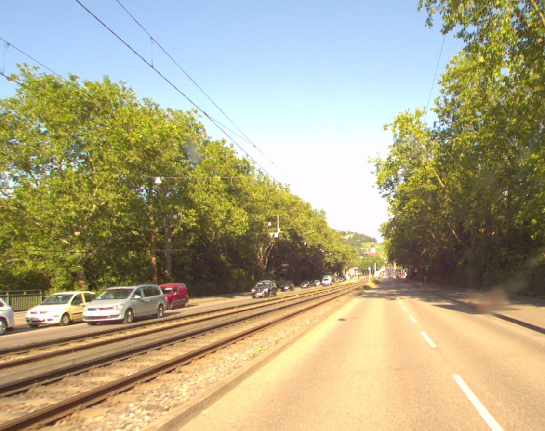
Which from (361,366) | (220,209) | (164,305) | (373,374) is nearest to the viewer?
(373,374)

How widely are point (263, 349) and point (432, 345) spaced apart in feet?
12.2

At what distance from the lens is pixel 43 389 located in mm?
7117

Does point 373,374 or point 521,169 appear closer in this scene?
point 373,374

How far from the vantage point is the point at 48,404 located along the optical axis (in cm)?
544

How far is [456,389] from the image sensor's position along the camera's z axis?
5702mm

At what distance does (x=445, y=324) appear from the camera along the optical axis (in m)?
14.0

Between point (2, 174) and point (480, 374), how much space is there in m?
35.2

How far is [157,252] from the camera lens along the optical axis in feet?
157

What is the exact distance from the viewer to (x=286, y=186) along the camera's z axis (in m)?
81.0

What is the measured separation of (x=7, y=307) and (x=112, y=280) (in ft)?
63.6

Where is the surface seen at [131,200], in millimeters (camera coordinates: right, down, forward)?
(-8810, -770, 34219)

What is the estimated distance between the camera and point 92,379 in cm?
771

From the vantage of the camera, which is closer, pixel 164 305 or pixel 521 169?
pixel 521 169

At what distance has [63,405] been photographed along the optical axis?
5.64 metres

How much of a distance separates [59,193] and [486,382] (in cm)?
3751

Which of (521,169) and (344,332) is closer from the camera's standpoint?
(344,332)

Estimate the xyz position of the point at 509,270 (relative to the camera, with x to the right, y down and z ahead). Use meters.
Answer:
(17.42, 3.81, 31.49)

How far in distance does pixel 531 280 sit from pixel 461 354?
20.3 metres

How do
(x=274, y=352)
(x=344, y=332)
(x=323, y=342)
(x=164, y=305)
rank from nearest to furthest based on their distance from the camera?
(x=274, y=352)
(x=323, y=342)
(x=344, y=332)
(x=164, y=305)

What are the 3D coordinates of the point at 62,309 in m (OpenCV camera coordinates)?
(-8.95, 4.25, 22.91)

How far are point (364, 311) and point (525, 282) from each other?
1238cm

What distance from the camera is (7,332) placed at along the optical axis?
2002cm
